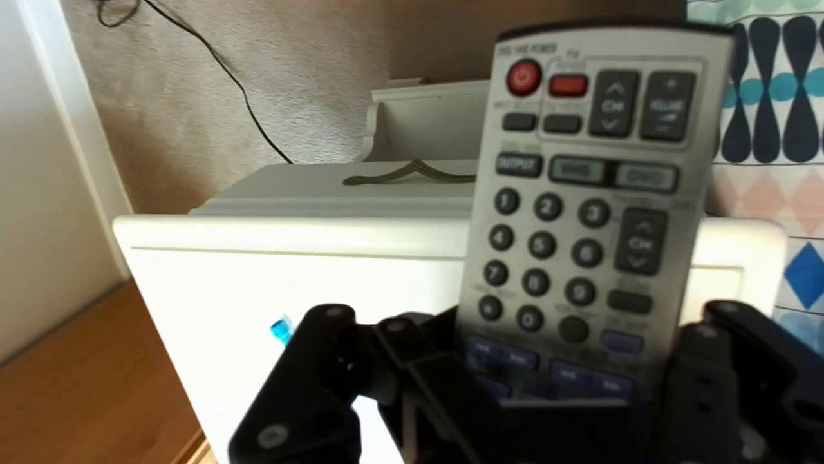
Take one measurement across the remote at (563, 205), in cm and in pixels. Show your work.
Actual span ≈ 4.8 cm
Edge pixels: (474, 193), (698, 225)
Span in pixels = √((698 - 474)² + (225 - 193)²) = 226 px
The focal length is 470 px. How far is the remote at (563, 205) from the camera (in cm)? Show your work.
Distance from the camera = focal length × actual span / span in pixels = 470 × 4.8 / 226 = 10.0 cm
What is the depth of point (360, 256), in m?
0.32
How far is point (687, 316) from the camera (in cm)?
27.5
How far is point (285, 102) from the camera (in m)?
1.06
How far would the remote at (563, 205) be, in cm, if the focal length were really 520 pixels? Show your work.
Distance from the camera = focal length × actual span / span in pixels = 520 × 4.8 / 226 = 11.0 cm
